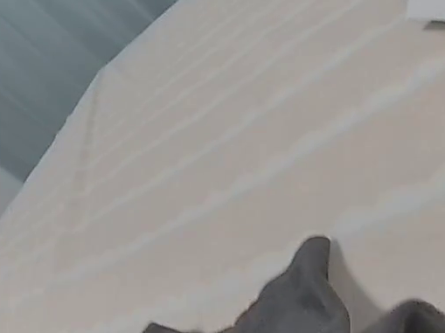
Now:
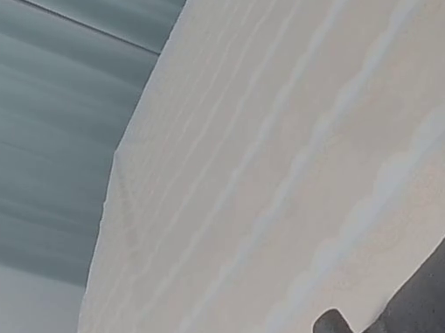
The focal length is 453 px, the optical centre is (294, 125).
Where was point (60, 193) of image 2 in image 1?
[33, 85]
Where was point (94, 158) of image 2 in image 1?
[80, 65]
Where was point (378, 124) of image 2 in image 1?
[433, 275]
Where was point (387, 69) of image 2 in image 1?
out of view
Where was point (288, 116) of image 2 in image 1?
[311, 175]
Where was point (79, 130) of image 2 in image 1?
[76, 33]
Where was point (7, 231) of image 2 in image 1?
out of view
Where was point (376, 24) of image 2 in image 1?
out of view
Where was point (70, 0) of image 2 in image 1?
out of view
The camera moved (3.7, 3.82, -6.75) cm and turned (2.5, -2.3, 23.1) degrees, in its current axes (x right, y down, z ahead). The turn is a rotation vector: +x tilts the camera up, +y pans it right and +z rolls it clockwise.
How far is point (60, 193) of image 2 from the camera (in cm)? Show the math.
Same point in image 1: (33, 85)
Lens distortion: too large to triangulate
Depth ≈ 198.9 cm
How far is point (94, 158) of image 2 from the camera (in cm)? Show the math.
Same point in image 1: (80, 65)
Lens distortion: too large to triangulate
Depth ≈ 190.5 cm
